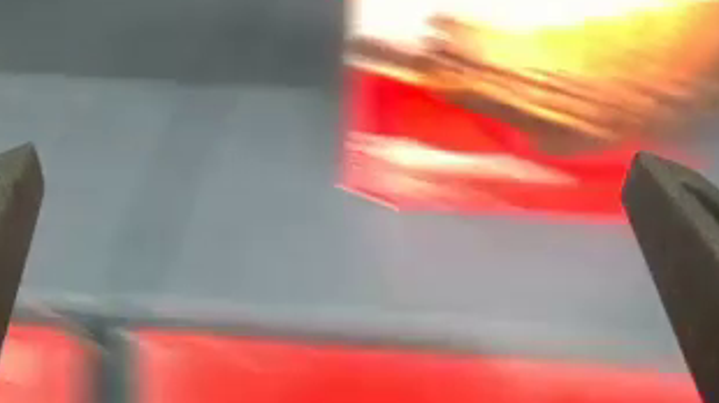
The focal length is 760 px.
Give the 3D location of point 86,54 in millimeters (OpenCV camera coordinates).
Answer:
(-134, -73, 362)

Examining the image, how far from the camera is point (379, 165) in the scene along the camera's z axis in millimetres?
293

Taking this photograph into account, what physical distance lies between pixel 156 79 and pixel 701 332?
290mm

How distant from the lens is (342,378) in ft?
0.792

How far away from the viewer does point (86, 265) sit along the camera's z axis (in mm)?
253

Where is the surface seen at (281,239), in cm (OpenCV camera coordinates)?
(-2.8, 1.4, 27.3)

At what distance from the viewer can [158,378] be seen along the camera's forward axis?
0.245 metres

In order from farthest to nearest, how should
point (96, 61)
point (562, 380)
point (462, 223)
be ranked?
point (96, 61)
point (462, 223)
point (562, 380)

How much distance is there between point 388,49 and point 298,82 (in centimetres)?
10.5

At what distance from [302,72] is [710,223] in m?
0.273

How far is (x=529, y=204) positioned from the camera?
30.4cm

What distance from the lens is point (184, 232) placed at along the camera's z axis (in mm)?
270

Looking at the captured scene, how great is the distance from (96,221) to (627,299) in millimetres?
187

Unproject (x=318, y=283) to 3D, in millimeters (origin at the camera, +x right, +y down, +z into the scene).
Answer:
(-14, 28, 256)

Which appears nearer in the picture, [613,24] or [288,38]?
[613,24]

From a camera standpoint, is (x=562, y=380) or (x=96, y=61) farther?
(x=96, y=61)

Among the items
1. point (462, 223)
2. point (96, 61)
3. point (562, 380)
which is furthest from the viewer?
point (96, 61)

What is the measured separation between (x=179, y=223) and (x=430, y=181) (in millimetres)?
97

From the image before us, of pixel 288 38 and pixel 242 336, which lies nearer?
pixel 242 336

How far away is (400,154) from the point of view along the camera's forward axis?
0.290 meters

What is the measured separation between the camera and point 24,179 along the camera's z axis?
0.108 metres

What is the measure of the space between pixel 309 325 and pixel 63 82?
18.2 centimetres

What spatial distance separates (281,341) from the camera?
241 millimetres
